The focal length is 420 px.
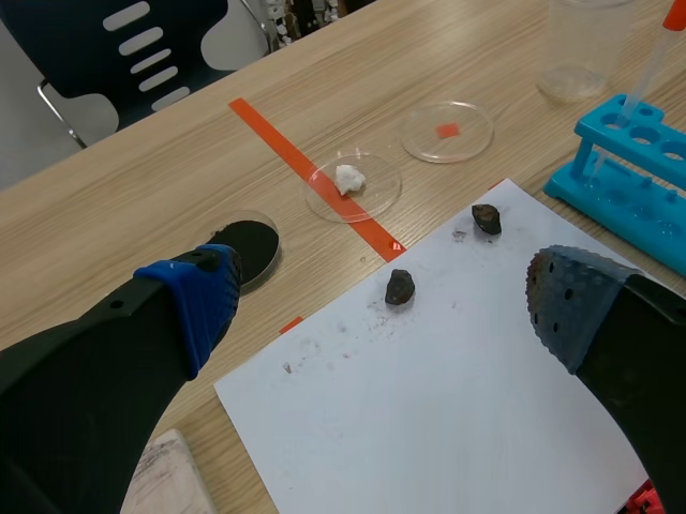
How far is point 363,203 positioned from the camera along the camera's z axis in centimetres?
38.6

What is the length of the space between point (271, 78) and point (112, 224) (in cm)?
26.8

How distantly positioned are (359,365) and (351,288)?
65mm

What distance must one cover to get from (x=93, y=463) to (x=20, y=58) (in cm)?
118.6

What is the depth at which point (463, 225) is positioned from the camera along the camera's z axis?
0.35m

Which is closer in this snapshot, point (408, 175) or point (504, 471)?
point (504, 471)

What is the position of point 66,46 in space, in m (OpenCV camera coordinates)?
(-0.582, -0.455, 0.867)

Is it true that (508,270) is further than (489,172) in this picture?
No

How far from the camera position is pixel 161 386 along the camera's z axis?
8.9 cm

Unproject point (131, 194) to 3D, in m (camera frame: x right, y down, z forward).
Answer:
(-0.230, -0.075, 0.447)

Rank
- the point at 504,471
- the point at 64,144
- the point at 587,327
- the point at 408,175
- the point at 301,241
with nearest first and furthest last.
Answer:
the point at 587,327, the point at 504,471, the point at 301,241, the point at 408,175, the point at 64,144

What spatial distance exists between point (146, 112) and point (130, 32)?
0.662 feet

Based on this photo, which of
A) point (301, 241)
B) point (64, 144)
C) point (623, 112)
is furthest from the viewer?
point (64, 144)

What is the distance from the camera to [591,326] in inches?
3.55

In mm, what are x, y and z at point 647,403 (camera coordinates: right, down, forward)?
(58, 27, 80)

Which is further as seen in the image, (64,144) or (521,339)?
(64,144)

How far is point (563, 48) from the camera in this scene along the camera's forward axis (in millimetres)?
386

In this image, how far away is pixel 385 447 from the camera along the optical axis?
0.859ft

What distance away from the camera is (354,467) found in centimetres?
25.8

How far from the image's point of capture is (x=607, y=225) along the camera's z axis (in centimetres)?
32.5

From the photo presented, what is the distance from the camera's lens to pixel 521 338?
0.29m

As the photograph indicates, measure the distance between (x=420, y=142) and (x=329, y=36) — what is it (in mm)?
264

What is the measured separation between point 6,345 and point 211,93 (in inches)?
14.27
